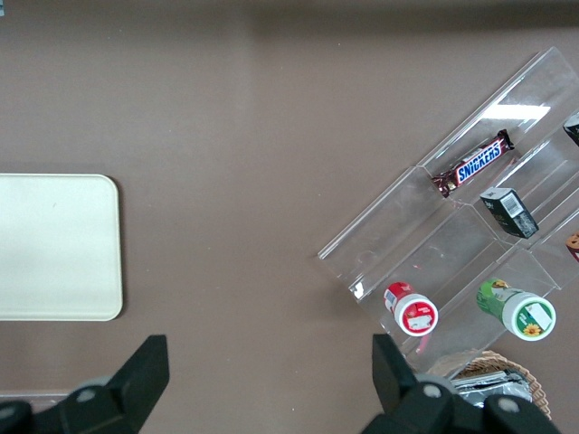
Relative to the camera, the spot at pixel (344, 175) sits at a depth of 0.607 m.
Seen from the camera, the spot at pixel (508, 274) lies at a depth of 0.585 m.
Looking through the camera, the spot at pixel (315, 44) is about 0.587 m away.
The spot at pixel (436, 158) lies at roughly 0.598 m from the camera.
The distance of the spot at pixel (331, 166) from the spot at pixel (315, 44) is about 0.199 m.
